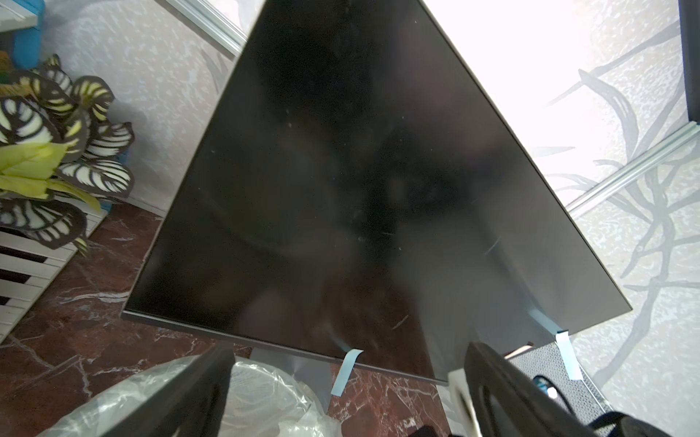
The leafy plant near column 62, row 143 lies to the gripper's left.
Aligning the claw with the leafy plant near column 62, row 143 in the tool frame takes 26 centimeters left and 4 centimeters up.
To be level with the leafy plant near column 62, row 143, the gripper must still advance 16 centimeters.
